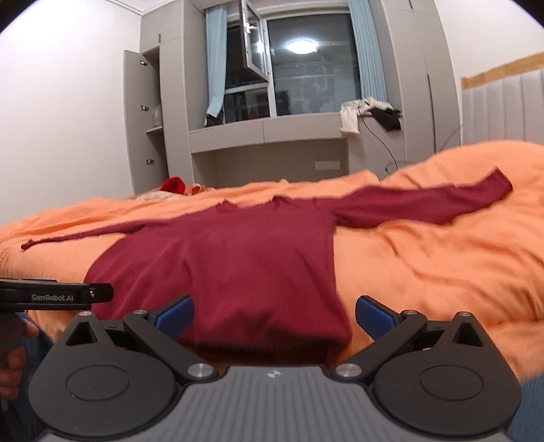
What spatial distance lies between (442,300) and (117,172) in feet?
7.712

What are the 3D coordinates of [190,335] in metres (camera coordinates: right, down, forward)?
(-0.077, 0.089, 0.209)

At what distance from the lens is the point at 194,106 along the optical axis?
6.799ft

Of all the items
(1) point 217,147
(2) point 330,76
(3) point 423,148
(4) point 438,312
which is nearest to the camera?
(4) point 438,312

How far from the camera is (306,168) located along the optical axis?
243.3 cm

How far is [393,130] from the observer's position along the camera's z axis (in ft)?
5.564

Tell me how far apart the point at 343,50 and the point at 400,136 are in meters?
1.423

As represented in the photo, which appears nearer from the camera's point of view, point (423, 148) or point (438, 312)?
point (438, 312)

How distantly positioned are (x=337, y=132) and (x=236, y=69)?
57.75 inches

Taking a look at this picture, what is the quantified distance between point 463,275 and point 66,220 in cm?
99.1

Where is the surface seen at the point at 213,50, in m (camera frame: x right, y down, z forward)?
(-0.653, -1.970, 2.079)

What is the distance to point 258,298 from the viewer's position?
218mm

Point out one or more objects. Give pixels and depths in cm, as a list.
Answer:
- sleeve (422,203): 44.6 cm

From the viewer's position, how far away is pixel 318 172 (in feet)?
7.959

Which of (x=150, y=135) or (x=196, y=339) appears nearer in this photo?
(x=196, y=339)

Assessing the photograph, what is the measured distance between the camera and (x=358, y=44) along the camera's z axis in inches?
71.86

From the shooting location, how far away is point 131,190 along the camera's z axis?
2.040 m

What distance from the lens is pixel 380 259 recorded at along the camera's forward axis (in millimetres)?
275
